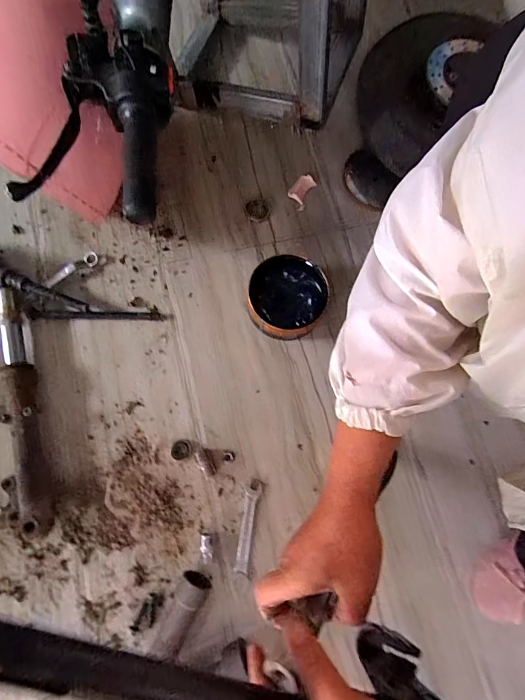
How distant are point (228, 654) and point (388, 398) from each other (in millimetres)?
415

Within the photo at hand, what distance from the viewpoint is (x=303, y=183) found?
656mm

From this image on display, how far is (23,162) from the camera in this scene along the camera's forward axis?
41.5 centimetres

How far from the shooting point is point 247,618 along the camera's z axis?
0.496m

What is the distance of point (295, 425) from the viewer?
57.0 cm

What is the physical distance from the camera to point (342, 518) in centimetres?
29.8

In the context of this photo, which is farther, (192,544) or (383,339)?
(192,544)

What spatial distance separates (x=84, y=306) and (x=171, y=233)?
0.612 ft

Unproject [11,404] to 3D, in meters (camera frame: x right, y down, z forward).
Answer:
(-0.348, 0.076, 0.515)

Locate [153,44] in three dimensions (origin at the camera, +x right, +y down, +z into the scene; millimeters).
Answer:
(-115, -323, 392)

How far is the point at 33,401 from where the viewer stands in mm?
535

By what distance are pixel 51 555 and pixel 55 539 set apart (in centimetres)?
2.3

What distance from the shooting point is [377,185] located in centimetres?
70.8

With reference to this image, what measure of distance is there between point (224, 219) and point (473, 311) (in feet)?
1.552

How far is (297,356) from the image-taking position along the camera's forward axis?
598mm

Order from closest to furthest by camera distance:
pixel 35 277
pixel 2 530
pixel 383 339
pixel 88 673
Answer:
pixel 88 673
pixel 383 339
pixel 2 530
pixel 35 277

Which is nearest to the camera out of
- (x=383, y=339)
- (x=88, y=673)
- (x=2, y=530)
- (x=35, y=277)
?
(x=88, y=673)

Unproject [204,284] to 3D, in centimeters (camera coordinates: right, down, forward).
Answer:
(-9.7, -10.9, 61.8)

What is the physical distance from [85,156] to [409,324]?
414 mm

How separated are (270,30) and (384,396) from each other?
30.78 inches

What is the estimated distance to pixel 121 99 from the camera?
0.375 meters

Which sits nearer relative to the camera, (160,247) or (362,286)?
(362,286)
